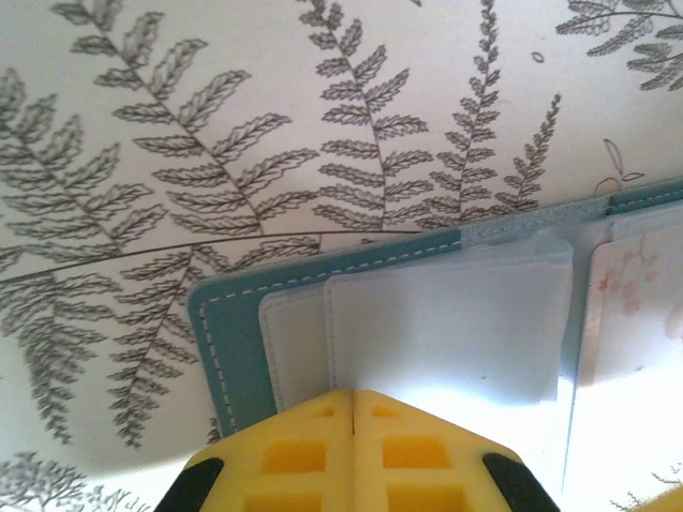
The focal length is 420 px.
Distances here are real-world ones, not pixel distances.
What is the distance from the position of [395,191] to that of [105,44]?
0.182 feet

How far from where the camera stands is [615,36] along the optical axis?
0.091 m

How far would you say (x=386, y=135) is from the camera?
0.268 feet

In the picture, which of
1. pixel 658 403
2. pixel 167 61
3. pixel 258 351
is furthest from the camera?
pixel 658 403

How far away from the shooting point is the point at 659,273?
0.366 ft

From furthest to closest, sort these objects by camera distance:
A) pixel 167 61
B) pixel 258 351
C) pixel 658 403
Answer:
pixel 658 403 > pixel 258 351 > pixel 167 61

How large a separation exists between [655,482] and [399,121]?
0.177 meters

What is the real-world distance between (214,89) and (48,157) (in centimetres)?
2.8

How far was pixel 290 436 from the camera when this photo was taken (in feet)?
0.231

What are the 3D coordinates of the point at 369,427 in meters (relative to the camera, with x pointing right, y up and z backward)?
(0.005, -0.030, -0.071)

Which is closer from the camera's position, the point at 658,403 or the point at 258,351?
the point at 258,351

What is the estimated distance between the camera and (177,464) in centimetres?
9.1

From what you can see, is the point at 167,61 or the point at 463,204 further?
the point at 463,204

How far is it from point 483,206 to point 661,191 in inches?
2.18

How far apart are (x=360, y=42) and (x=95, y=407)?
86mm

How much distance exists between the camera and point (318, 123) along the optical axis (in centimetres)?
7.7

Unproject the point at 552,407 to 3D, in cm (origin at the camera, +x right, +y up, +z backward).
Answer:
(6.0, -4.3, -11.7)

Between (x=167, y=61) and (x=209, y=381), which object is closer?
(x=167, y=61)

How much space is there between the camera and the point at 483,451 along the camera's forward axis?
63mm

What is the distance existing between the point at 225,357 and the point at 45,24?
6.3 centimetres

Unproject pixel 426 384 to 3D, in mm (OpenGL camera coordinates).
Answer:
(20, -30, -99)

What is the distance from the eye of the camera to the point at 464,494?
5.6 centimetres

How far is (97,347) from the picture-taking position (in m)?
0.078
